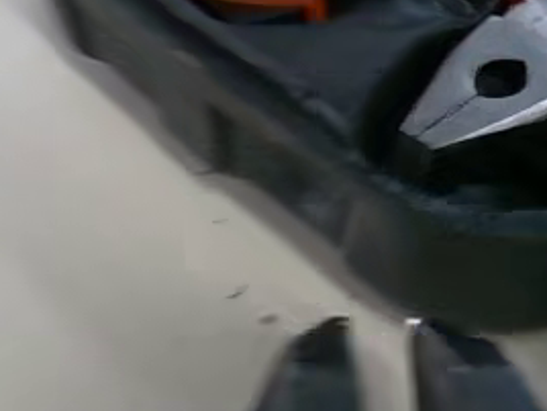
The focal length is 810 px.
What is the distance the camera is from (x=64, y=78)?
177mm

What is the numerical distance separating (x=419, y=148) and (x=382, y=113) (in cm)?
1.1

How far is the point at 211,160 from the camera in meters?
0.15

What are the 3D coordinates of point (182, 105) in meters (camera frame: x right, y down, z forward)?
(-0.016, -0.017, 0.144)

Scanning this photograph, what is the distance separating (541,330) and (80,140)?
96 millimetres

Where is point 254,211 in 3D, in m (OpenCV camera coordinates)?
(-0.003, 0.001, 0.149)

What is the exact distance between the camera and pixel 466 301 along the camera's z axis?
0.11 meters

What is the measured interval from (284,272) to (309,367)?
52 mm

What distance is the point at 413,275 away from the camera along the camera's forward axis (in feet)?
0.38

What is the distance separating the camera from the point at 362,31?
0.14 meters

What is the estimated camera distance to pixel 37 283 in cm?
13.9

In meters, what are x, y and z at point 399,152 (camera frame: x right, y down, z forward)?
(0.019, -0.008, 0.123)

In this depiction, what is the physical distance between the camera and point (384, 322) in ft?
0.43

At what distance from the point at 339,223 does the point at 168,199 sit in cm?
4.2

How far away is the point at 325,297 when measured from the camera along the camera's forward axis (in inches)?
5.33

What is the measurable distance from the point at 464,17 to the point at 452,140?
3.6 centimetres

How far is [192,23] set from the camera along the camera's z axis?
5.35 inches
